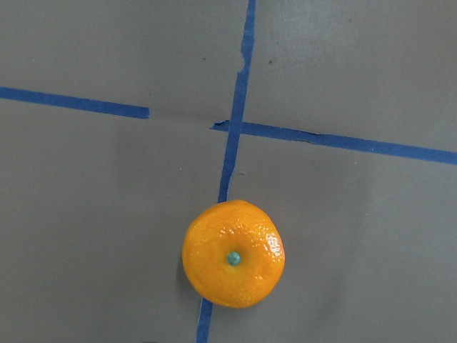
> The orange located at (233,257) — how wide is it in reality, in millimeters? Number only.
69
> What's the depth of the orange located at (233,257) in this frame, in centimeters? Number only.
21.4
